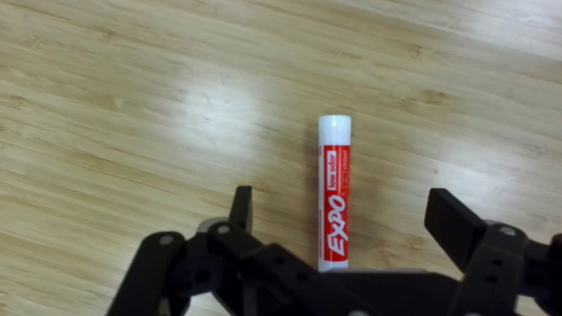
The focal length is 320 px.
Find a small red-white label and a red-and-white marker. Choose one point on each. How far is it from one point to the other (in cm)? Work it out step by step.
Small red-white label: pixel (336, 152), depth: about 17.3 cm
Red-and-white marker: pixel (334, 124), depth: about 17.3 cm
Offset across the image: about 1.5 cm
Depth offset = 17.3 - 17.3 = 0.0 cm
Straight-line distance = sqrt(offset across the image^2 + depth offset^2) = sqrt(1.5^2 + 0.0^2) = 1.5 cm
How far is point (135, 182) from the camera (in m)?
0.197
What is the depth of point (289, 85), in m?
0.195
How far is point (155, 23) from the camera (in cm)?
19.6
